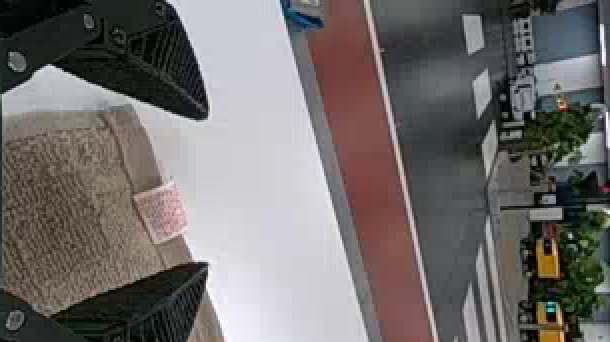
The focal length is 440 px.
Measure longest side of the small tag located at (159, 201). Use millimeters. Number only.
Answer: 25
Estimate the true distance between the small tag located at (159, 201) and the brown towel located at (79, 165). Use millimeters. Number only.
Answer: 40
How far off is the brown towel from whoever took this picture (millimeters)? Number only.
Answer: 183
